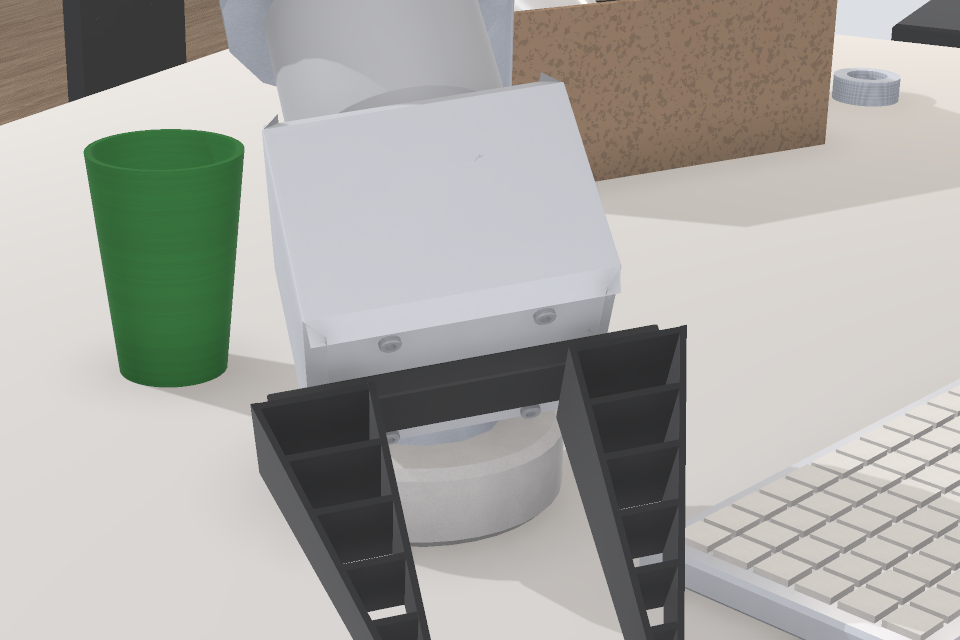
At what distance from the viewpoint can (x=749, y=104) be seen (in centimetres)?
130.5

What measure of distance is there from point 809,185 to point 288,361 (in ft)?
1.511

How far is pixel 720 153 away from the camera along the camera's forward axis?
1.305 m

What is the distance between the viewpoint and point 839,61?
161.3 cm

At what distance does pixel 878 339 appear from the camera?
987 millimetres

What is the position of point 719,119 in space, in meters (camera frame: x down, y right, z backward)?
(-0.139, 0.167, -1.295)

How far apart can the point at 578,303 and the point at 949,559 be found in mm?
369

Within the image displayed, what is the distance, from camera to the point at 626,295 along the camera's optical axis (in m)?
1.044

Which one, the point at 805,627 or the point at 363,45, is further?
the point at 805,627

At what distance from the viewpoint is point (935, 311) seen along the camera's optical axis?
1029 millimetres

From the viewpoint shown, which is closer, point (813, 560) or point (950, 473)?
point (813, 560)

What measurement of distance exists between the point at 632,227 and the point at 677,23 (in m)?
0.171

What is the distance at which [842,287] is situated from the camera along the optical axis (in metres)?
1.063

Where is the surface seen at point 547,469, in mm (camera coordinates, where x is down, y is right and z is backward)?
(62, 28, -777)

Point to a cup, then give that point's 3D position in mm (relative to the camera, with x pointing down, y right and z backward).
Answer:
(168, 249), at (-33, -146, -875)

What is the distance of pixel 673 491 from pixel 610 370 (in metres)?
0.032

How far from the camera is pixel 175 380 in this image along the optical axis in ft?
2.974

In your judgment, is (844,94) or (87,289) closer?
(87,289)
